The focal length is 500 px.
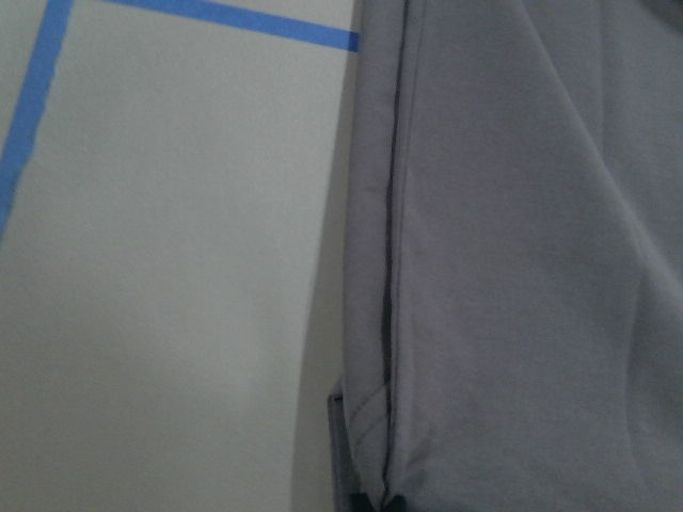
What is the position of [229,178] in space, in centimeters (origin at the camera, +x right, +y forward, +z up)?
(-4.5, 19.9, 3.2)

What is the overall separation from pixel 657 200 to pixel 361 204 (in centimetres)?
14.1

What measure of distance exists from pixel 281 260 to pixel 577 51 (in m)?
0.175

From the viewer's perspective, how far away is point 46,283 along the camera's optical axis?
0.578 ft

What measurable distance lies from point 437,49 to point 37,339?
199 mm

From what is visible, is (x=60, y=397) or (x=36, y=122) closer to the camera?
(x=60, y=397)

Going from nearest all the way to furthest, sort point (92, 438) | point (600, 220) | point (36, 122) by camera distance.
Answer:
point (92, 438), point (36, 122), point (600, 220)

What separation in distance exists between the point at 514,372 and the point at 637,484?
6.3cm

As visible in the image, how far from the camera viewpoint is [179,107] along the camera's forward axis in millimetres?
203

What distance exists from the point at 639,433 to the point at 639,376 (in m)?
0.023

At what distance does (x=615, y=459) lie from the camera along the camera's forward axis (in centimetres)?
19.0

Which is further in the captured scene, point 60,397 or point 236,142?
point 236,142

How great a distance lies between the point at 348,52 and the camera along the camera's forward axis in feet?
0.735

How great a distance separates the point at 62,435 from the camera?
16.5cm

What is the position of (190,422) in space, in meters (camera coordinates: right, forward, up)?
(-0.053, 0.173, -0.057)

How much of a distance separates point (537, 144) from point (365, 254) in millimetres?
94

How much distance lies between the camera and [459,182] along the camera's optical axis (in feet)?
0.688

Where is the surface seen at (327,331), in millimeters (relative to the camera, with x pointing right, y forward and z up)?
(-6, 190, -28)

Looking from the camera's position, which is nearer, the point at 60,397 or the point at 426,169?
the point at 60,397

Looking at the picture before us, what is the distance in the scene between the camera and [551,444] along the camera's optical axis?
187mm

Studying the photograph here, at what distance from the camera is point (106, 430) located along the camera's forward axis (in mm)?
167

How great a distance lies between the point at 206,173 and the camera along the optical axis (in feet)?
0.648

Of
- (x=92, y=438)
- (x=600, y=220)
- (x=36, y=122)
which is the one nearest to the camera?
(x=92, y=438)
